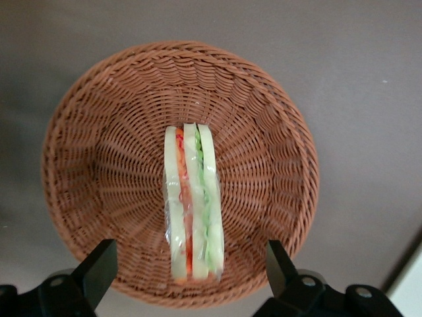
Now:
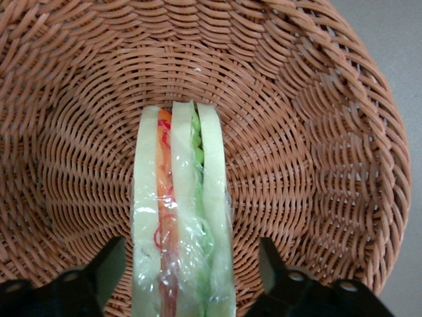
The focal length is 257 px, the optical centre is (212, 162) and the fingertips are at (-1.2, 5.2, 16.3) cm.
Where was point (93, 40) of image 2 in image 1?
[134, 88]
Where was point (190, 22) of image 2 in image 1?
[192, 77]
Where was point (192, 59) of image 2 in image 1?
[193, 97]
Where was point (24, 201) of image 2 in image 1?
[87, 189]
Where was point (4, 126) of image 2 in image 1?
[79, 141]
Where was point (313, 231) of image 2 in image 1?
[274, 200]
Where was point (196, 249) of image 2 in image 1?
[201, 201]
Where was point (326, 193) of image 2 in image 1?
[279, 175]
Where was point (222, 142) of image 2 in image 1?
[213, 146]
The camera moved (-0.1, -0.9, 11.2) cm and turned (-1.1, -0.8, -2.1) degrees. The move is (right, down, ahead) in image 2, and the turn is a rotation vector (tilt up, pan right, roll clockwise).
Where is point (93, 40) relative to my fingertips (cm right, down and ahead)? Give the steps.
Match in image 1: (134, 88)
Lens distortion: small
Corrected for the turn = (134, 88) rotated by (1.1, 0.8, 2.1) degrees = (140, 80)
Shift in x = 140 - 93 = 47 px
Pixels from centre = 140 - 212 = -72 px
Depth = (focal length * move right - pixels from centre * move ahead) / shift = (257 * (-0.1) - (-72) * 11.2) / 47 = (-25.7 - (-806.4)) / 47 = 780.7 / 47 = 16.6 cm
Right of the camera = (x - centre x) * depth / focal length = (93 - 212) * 16.6 / 257 = -7.7 cm
Down from the camera = (y - centre y) * depth / focal length = (40 - 162) * 16.6 / 257 = -7.9 cm
Offset = (right, down, depth) - fingertips = (-7.7, -7.9, 16.6) - (-1.2, 5.2, 16.3) = (-6.5, -13.1, 0.3) cm
Would closing now pinch that exact spot? no
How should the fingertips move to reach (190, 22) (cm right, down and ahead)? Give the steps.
Match in image 1: (192, 77)
Lens distortion: small
Corrected for the turn = (192, 77) rotated by (1.1, 0.8, 2.1) degrees = (199, 71)
Shift in y = 71 - 22 = 49 px
Pixels from centre = 71 - 162 = -91 px
Depth = (focal length * move down - pixels from centre * move ahead) / shift = (257 * (-0.9) - (-91) * 11.2) / 49 = (-231.3 - (-1019.2)) / 49 = 787.9 / 49 = 16.1 cm
Right of the camera = (x - centre x) * depth / focal length = (190 - 212) * 16.1 / 257 = -1.4 cm
Down from the camera = (y - centre y) * depth / focal length = (22 - 162) * 16.1 / 257 = -8.8 cm
Offset = (right, down, depth) - fingertips = (-1.4, -8.8, 16.1) - (-1.2, 5.2, 16.3) = (-0.2, -14.0, -0.2) cm
Would closing now pinch that exact spot? no
